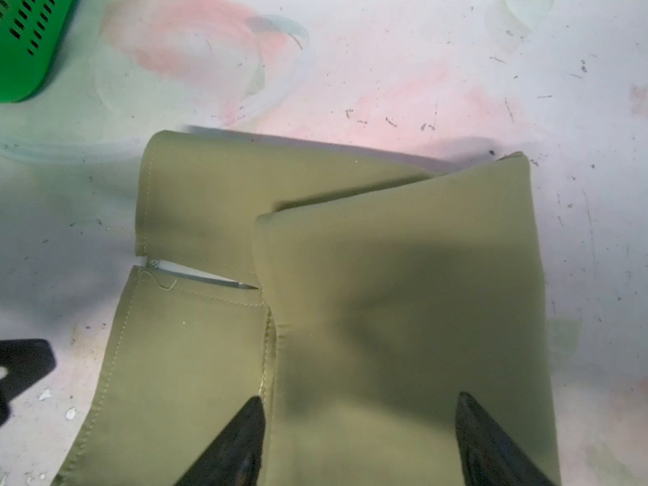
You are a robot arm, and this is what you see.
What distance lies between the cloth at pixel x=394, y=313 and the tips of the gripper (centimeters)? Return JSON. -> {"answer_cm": 5.8}
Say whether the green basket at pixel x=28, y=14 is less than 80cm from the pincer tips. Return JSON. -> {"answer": true}
